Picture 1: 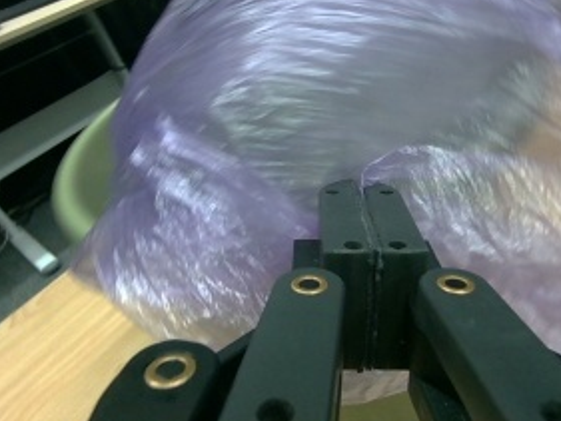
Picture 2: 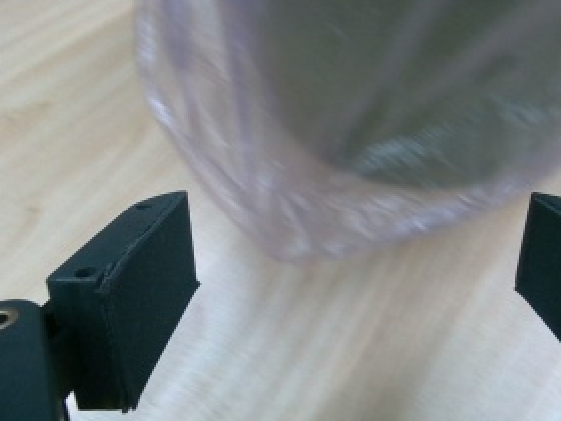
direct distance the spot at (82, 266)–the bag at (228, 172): 14 cm
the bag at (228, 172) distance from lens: 21 cm
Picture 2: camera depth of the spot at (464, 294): 16 cm
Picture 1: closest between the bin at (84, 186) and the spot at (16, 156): the bin at (84, 186)
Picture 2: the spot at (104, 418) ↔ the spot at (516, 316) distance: 15 cm
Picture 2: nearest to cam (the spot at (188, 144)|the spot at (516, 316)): the spot at (516, 316)
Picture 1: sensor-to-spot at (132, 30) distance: 218 cm
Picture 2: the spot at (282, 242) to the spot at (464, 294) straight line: 8 cm
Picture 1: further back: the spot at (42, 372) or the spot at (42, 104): the spot at (42, 104)
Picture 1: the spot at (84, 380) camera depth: 37 cm
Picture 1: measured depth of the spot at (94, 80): 202 cm
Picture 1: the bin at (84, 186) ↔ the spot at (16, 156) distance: 189 cm
